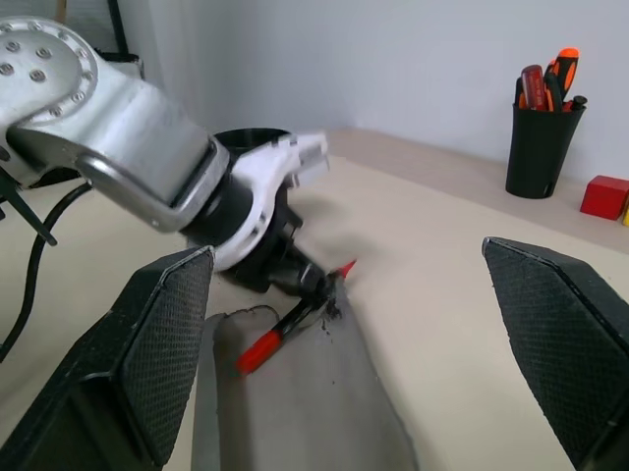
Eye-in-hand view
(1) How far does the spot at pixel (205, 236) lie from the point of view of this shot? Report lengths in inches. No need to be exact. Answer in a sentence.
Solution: The spot at pixel (205, 236) appears at a camera distance of 9 inches.
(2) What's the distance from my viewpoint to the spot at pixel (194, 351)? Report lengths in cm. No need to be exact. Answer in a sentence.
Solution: The spot at pixel (194, 351) has a depth from the camera of 8 centimetres.
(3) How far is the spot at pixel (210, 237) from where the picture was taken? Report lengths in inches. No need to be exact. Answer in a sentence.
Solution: In camera coordinates, the spot at pixel (210, 237) has a depth of 9 inches.
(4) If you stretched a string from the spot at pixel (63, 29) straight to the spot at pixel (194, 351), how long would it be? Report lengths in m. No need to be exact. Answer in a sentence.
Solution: The spot at pixel (63, 29) and the spot at pixel (194, 351) are 0.17 metres apart.
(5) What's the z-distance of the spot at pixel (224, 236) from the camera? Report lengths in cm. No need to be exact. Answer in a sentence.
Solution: The z-distance from the camera to the spot at pixel (224, 236) is 22 centimetres.
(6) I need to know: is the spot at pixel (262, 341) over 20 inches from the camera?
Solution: Nope.
